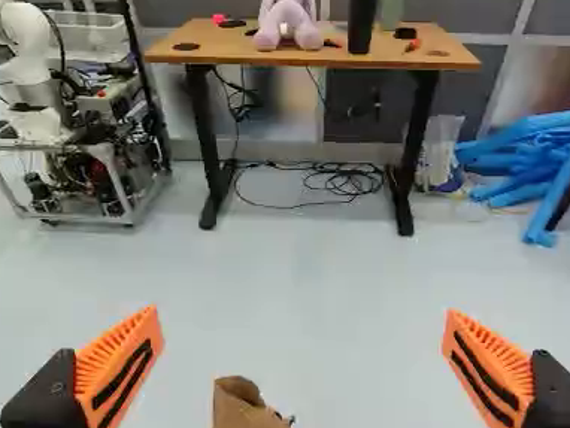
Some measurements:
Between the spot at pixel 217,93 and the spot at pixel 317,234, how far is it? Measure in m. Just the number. 0.89
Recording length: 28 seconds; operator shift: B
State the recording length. The recording length is 28 seconds.
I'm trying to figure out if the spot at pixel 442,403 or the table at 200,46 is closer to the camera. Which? spot at pixel 442,403
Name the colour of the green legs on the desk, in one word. Black
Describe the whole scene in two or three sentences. A desk with a wooden top stands on a pale floor, with a plush toy and some small items on it and tangled cables beneath. To its left is a metal-framed cart holding electronics and a white machine, and to its right is a heap of blue material. In the foreground are two orange gripper fingers and part of a brown, crumpled object.
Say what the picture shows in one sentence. The picture shows a gripper's view of an indoor workspace with a desk, a cart of equipment and a pale floor.
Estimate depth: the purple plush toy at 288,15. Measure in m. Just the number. 1.19
